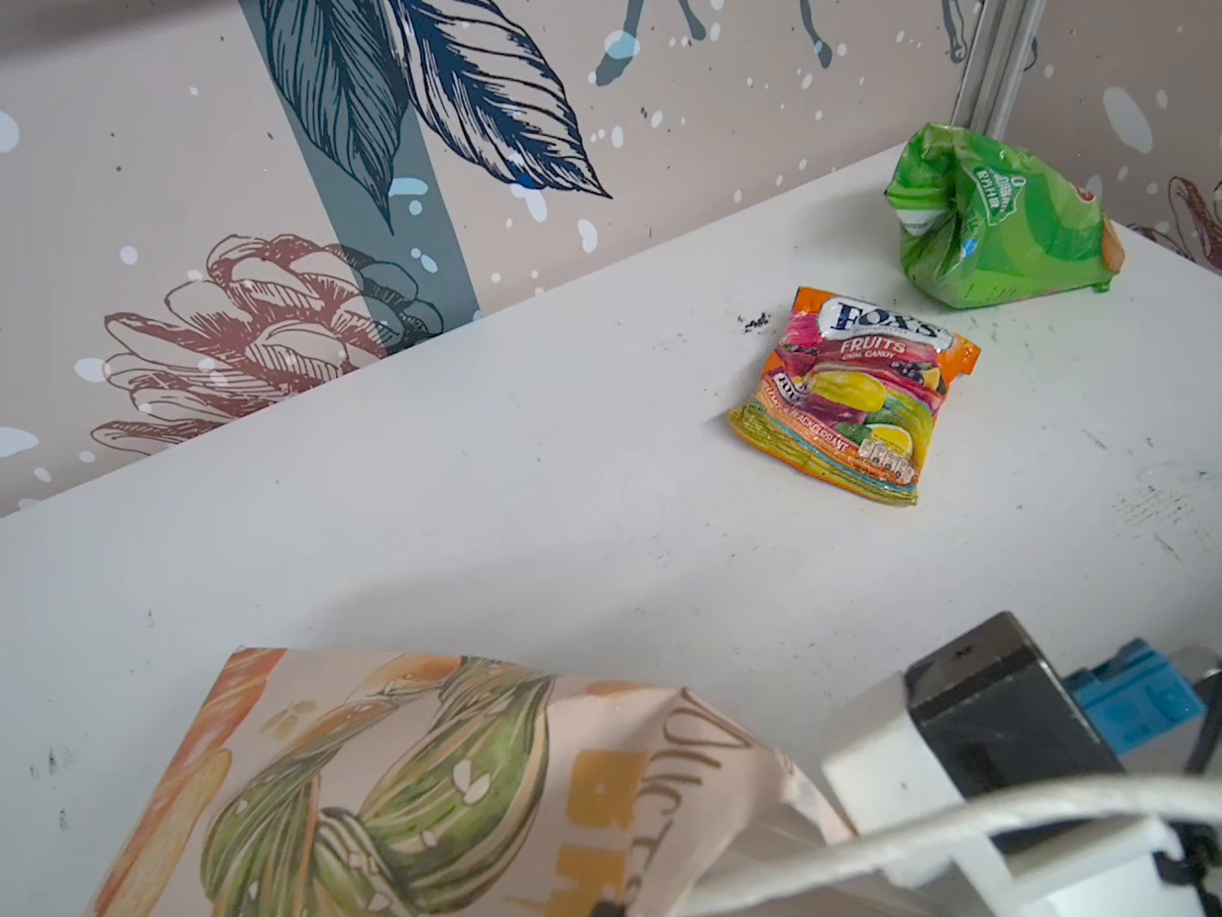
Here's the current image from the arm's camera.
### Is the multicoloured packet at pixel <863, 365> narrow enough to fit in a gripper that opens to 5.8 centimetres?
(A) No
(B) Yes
A

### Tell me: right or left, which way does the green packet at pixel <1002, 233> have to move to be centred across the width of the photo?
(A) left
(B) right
A

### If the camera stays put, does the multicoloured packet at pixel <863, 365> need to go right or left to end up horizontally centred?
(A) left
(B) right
A

